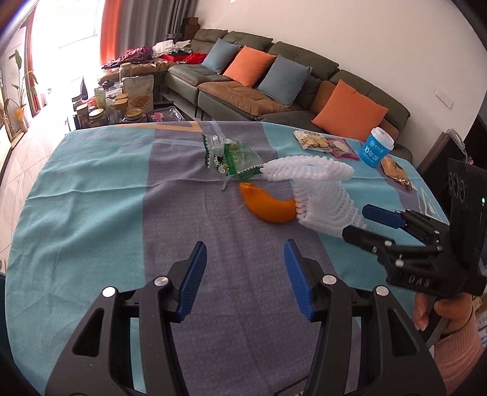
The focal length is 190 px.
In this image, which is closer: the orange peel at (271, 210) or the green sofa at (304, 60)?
The orange peel.
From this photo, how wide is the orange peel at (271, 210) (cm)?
About 2.4cm.
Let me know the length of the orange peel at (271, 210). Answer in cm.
About 5.5cm.
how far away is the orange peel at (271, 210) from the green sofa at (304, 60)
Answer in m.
About 1.578m.
